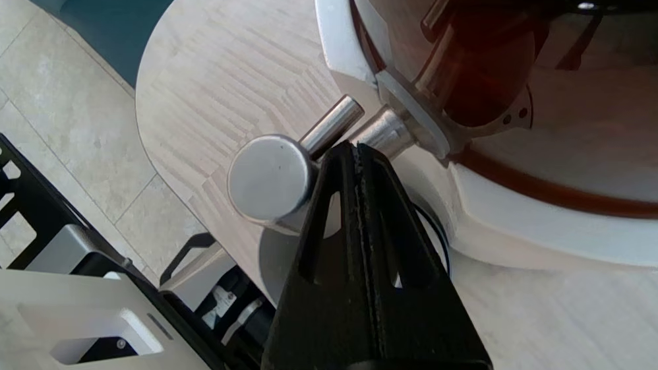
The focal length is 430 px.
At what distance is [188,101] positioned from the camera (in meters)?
0.430

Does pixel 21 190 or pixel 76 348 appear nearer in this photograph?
pixel 76 348

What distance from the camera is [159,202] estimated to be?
1424mm

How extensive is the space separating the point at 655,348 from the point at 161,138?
438mm

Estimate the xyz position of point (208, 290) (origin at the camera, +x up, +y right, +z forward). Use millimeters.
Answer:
(-238, -274, 958)

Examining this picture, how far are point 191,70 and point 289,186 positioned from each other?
1.176 feet

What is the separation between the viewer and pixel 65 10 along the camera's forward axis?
99.8 centimetres

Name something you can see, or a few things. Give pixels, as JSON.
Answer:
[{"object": "steel cylinder", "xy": [273, 179]}]

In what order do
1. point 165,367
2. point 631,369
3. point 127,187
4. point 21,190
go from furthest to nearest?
point 127,187
point 21,190
point 165,367
point 631,369

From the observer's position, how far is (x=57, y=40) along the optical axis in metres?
1.727

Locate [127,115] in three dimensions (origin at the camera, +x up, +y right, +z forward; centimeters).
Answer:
(25.6, -74.5, 153.9)

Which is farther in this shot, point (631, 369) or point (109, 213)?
point (109, 213)

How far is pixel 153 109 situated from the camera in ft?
1.449

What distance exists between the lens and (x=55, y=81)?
5.546ft

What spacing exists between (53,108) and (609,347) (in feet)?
6.374

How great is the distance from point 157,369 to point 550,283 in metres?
0.333

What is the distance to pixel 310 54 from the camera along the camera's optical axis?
0.399 m

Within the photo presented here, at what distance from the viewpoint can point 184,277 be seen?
972 mm
